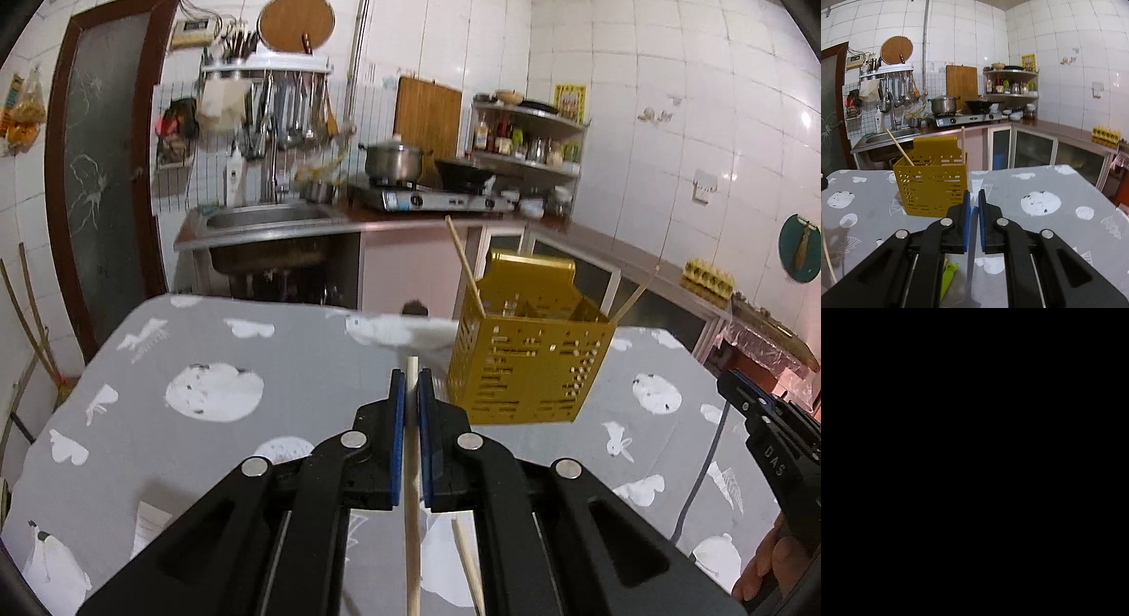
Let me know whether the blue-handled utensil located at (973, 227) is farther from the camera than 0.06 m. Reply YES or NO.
YES

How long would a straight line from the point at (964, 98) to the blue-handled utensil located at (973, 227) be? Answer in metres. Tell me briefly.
Roughly 1.78 m in a straight line.

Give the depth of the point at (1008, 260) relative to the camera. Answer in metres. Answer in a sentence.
It's roughly 0.05 m from the lens.

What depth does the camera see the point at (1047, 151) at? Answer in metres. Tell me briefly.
1.22 m.

